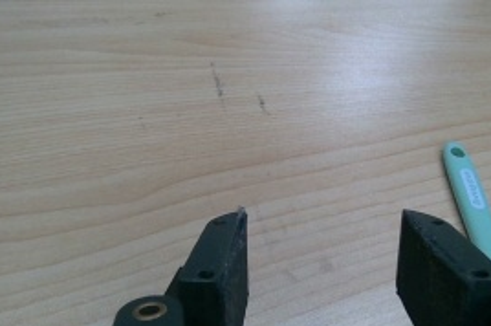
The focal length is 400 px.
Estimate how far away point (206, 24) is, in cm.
24.8
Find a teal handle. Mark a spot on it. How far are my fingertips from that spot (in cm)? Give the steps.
Where the fingertips would meet: at (318, 242), depth ≈ 11.2 cm
Teal handle: at (471, 202), depth ≈ 18.5 cm
Ahead = object depth - fingertip depth = 18.5 - 11.2 = 7.3 cm
Right of the fingertips ≈ 7.9 cm
Down from the fingertips ≈ -1.4 cm
Straight-line distance = √(ahead² + right² + down²) = √(7.3² + 7.9² + (-1.4)²) = 10.8 cm
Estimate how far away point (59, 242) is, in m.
0.156
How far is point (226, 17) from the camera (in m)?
0.255
